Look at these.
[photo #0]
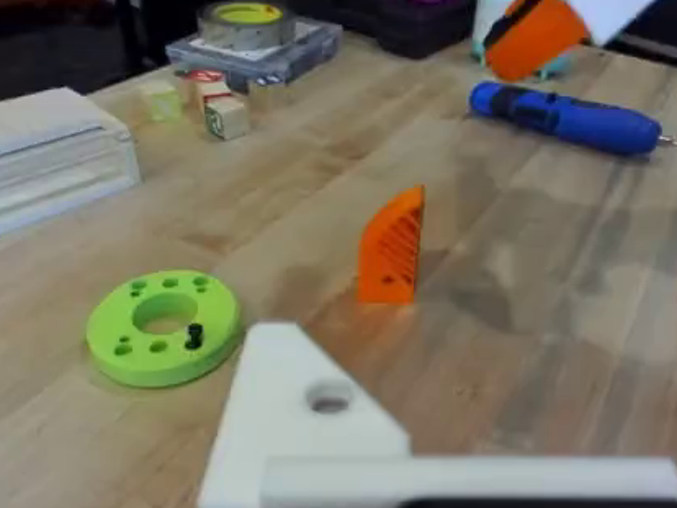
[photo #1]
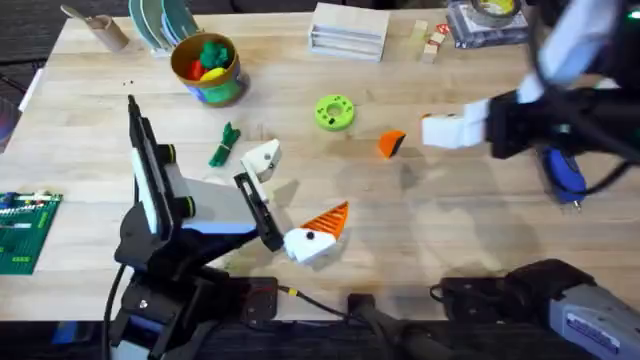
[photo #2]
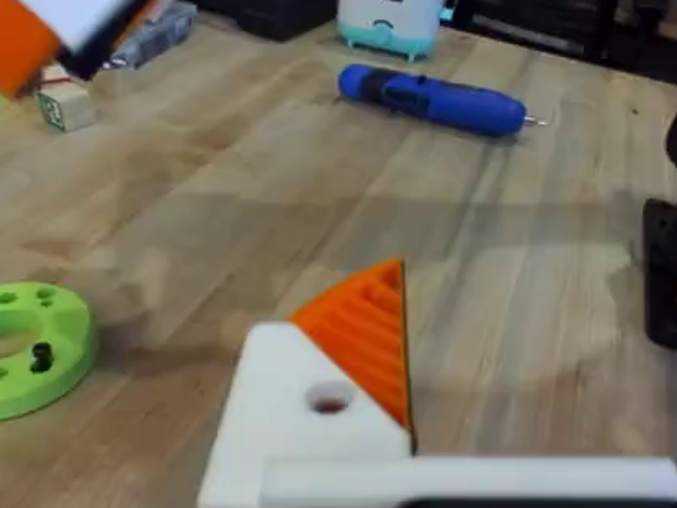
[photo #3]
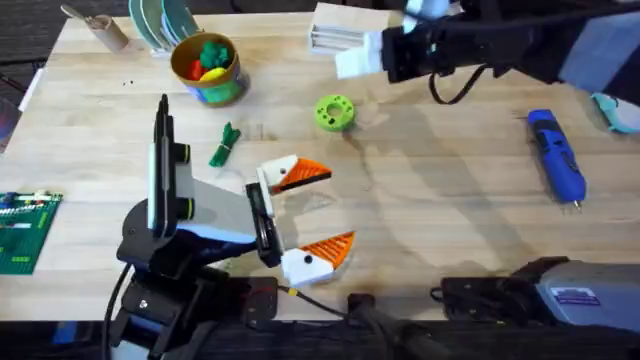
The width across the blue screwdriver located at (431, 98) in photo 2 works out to 0.05 m.
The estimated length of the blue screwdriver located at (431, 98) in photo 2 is 0.21 m.
